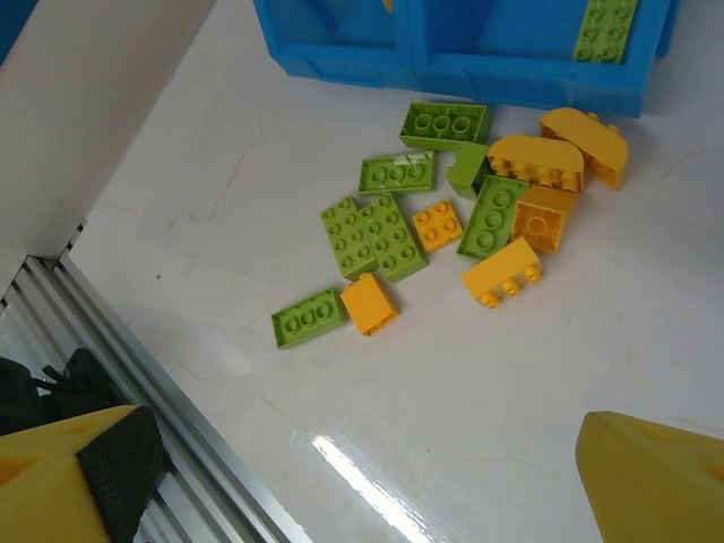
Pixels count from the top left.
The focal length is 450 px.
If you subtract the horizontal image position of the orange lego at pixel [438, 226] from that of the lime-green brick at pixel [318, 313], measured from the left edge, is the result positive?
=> no
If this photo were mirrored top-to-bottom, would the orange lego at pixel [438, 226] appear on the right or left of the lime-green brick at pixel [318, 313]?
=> right
